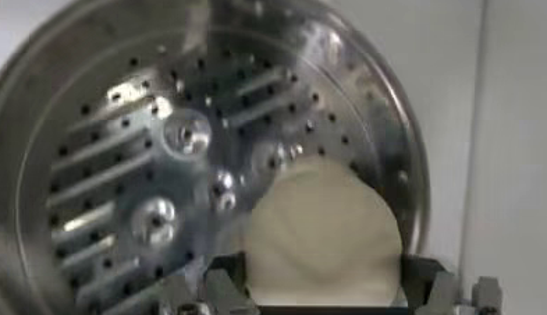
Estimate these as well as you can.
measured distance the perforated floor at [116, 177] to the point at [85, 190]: 2.3 cm
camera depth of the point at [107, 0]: 31.3 cm
